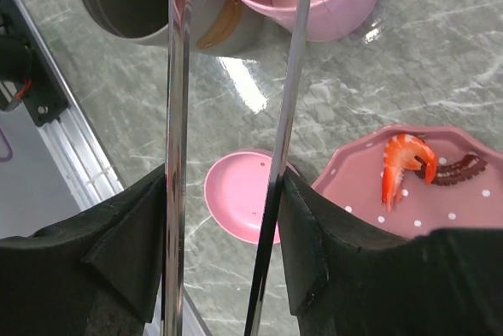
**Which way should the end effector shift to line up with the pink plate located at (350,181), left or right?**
Right

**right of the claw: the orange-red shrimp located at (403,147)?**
Yep

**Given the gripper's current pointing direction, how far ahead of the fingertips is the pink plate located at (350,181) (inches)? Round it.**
About 4 inches

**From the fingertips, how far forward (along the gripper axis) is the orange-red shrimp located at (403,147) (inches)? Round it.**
About 4 inches

